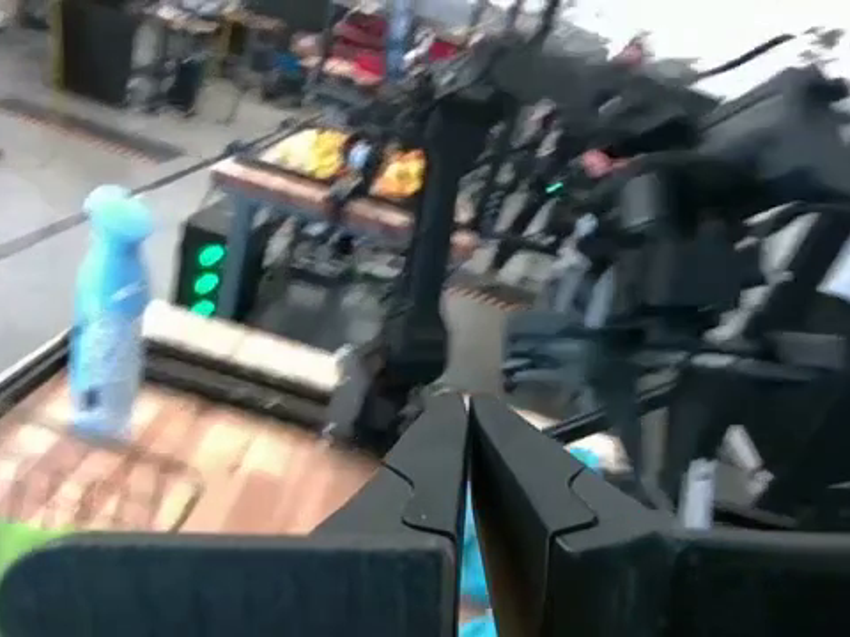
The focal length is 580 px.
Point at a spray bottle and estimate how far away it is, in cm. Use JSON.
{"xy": [114, 291], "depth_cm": 49.3}
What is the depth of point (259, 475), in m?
0.60
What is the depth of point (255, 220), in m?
1.83
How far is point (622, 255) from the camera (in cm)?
34.0
